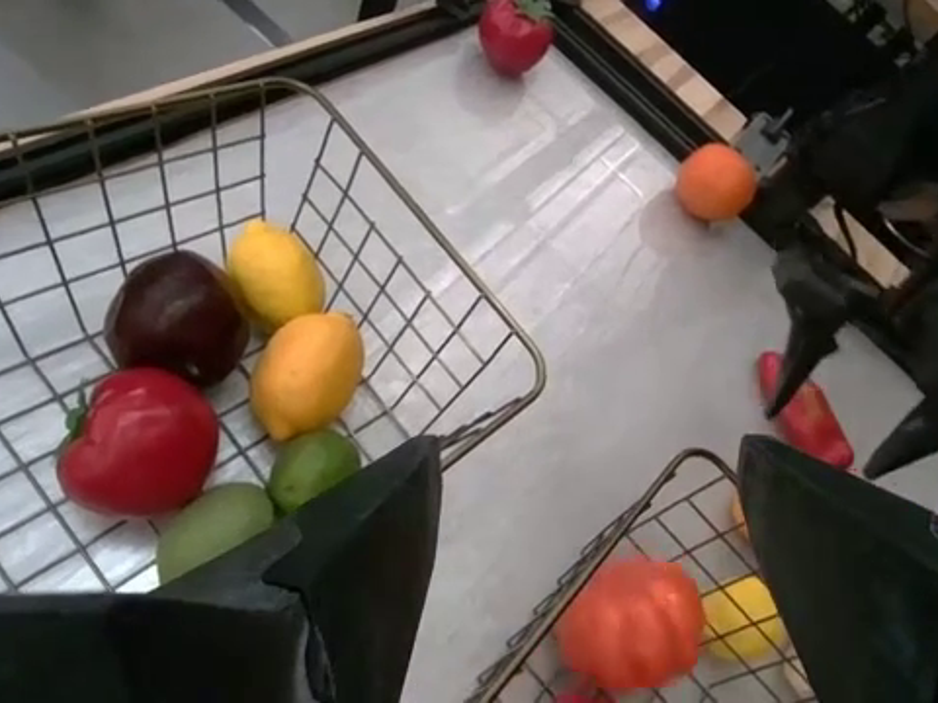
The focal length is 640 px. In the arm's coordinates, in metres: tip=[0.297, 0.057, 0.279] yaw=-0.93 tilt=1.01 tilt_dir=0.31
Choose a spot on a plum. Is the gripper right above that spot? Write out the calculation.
Plum: at (178, 315)
Spot straight below the gripper: (299, 669)
Offset right in the image ≈ -0.099 m
Offset up in the image ≈ 0.148 m
Image right, in the arm's axes = (cos(yaw), sin(yaw)) = (cos(-0.93), sin(-0.93)) = (0.598, -0.802)
Image up, in the arm's axes = (-sin(yaw), cos(yaw)) = (0.802, 0.598)
Move = offset right × image right + offset up × image up = -0.099 × (0.598, -0.802) + 0.148 × (0.802, 0.598) = (0.059, 0.168) m
New position = tip + move = (0.297, 0.057) + (0.059, 0.168) = (0.356, 0.225) m
Length of the move = √(0.059² + 0.168²) = 0.178 m
Lined up (within 0.02 m)? 0.178 ≥ 0.02, so no
